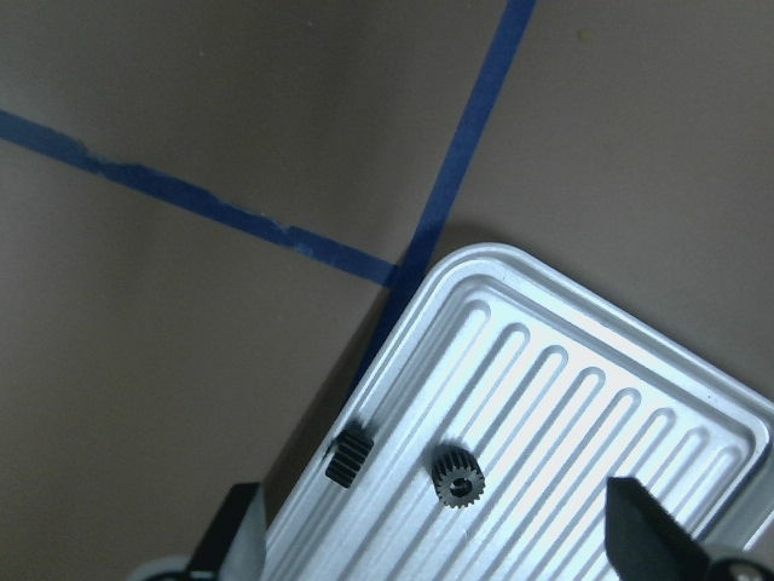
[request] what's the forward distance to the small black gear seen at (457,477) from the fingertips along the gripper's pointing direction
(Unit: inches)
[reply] roughly 3.0 in
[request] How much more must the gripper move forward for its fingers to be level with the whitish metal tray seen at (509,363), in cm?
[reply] roughly 8.3 cm
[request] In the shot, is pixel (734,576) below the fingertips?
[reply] yes
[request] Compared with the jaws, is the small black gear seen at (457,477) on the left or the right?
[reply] right
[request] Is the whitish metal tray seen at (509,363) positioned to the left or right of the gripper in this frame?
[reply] right
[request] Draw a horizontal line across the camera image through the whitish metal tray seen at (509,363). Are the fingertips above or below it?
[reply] below
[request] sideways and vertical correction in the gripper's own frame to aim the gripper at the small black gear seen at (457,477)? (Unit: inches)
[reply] 0.7 in to the right, 1.2 in down
